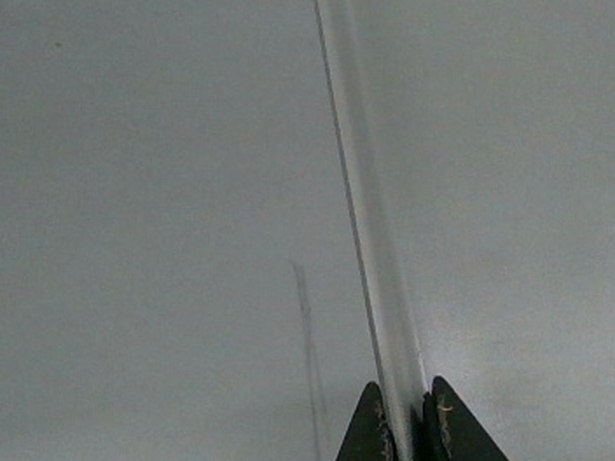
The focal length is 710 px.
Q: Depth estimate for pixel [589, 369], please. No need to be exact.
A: About 10cm
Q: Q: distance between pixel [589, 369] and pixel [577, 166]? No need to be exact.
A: About 4cm
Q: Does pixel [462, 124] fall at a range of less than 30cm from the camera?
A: Yes
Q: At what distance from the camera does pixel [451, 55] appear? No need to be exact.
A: About 13cm
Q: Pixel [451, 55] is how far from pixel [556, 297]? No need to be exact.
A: About 5cm
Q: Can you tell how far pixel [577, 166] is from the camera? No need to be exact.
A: About 12cm
